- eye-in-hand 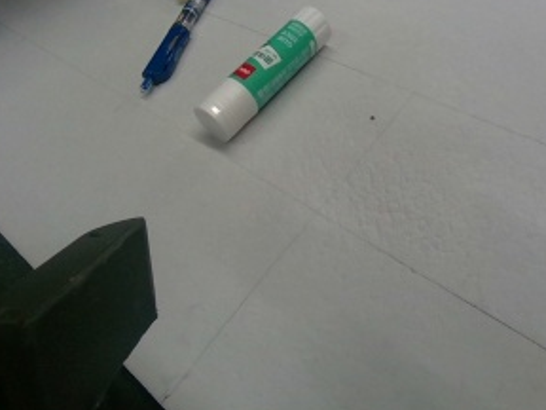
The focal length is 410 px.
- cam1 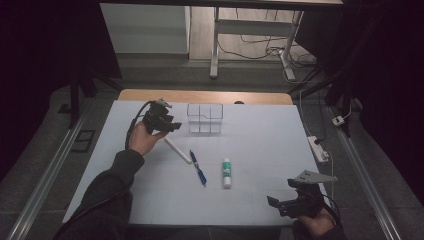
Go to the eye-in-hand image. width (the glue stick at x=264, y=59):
24 mm.
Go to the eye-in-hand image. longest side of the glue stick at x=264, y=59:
100 mm.
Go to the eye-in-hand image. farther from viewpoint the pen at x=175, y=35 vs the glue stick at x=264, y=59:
The pen.
